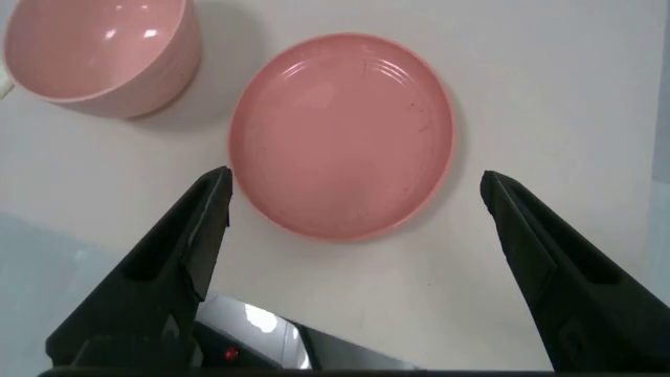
Prompt: Find the depth of the pale beige worktop. Give it in centimeters.
Response: 29.3 centimetres.

Prompt: Please work out how wide the shallow round pink plate is. Give it in centimeters.
Response: 18.0 centimetres.

Prompt: Find the distance between the shallow round pink plate and the camera. Give it in centimeters.
Response: 29.7 centimetres.

Prompt: Please tell me the depth of the deep round pink bowl as seen from the camera. Give it in centimeters.
Response: 31.9 centimetres.

